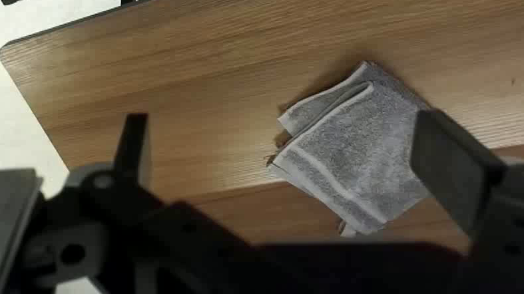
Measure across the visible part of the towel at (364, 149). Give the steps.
True span ≈ 19.3 cm
Opposite edges: (303, 99), (423, 197)
Apparent span = √((423 - 303)² + (197 - 99)²) = 155 px
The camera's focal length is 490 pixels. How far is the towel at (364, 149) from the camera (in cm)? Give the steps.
Depth = focal length · true span / apparent span = 490 · 19.3 / 155 = 61.0 cm
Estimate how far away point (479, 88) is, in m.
0.522
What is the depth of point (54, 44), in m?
0.603
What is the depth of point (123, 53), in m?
0.591
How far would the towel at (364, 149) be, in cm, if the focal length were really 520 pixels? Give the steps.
Depth = focal length · true span / apparent span = 520 · 19.3 / 155 = 64.7 cm
